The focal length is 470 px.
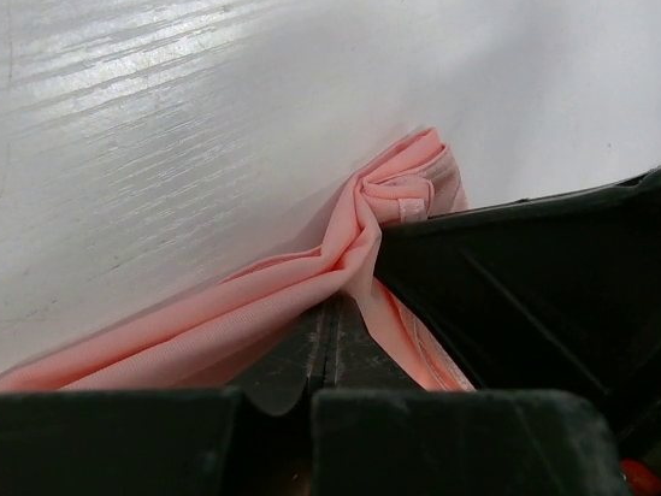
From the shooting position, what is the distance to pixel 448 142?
17.7 centimetres

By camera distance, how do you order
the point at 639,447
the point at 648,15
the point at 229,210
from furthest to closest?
the point at 648,15 → the point at 229,210 → the point at 639,447

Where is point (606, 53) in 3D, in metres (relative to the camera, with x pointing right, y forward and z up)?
(0.146, 0.241, 0.103)

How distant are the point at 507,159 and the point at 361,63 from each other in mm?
89

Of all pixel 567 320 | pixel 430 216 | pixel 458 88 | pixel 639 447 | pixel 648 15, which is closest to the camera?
pixel 639 447

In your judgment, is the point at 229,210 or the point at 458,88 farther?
the point at 458,88

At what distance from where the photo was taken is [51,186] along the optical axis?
103 mm

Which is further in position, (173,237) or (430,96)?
(430,96)

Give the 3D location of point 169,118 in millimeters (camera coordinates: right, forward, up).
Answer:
(-39, 115, 31)

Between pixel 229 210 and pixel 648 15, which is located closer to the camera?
pixel 229 210

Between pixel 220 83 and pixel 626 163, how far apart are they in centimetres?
26.3

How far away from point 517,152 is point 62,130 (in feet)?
0.574

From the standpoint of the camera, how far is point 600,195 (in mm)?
96

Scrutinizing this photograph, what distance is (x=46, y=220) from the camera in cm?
10.3

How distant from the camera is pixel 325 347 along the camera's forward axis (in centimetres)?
9.9

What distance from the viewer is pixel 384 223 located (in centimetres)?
14.5

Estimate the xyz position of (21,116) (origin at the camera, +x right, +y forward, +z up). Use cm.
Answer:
(-6.3, 9.8, 2.7)

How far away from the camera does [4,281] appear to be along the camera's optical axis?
0.100 m

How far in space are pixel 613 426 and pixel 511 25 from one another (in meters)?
0.162

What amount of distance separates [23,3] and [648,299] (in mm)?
138

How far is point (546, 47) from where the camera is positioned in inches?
8.15

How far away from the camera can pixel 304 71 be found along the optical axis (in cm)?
13.5

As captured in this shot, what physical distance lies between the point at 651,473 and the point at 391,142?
4.56 inches
